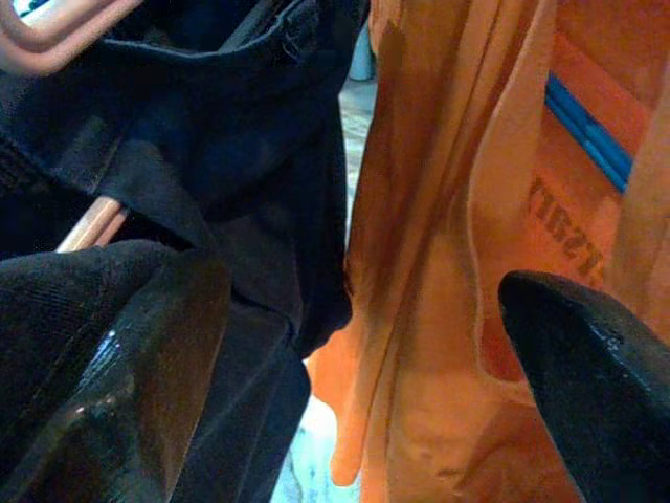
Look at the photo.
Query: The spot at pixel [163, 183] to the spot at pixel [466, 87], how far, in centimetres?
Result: It's about 15.0 cm.
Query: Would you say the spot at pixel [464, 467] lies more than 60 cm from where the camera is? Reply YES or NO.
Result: NO
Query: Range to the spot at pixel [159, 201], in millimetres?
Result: Roughly 121 mm.
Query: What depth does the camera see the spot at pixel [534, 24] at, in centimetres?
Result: It's about 16.7 cm away.
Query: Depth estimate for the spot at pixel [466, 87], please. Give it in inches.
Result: 8.0 in from the camera.
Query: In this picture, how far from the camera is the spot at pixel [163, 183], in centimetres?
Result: I'd say 12.5 cm.
